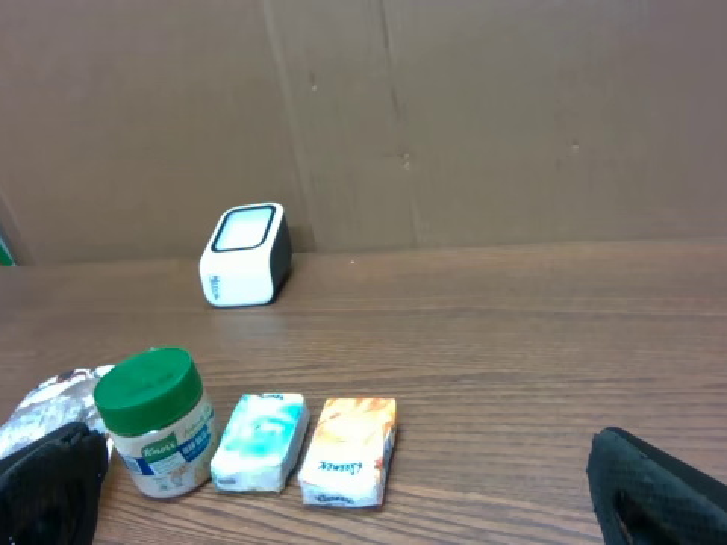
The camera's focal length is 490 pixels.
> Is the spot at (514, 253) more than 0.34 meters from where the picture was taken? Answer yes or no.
Yes.
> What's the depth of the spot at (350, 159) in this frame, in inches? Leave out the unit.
24.9
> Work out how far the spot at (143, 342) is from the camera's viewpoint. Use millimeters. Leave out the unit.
550
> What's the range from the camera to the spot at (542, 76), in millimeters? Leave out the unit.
525
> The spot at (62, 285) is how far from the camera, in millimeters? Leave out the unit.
772
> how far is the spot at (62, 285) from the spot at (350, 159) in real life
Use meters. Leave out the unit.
0.511
